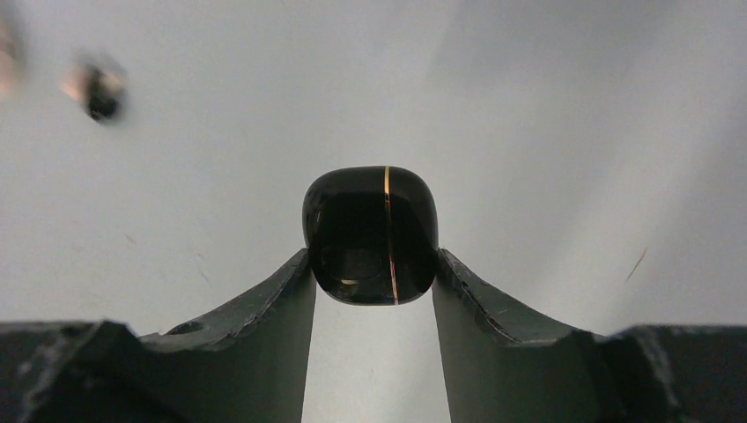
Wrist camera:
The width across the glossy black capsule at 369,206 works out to 44 mm.
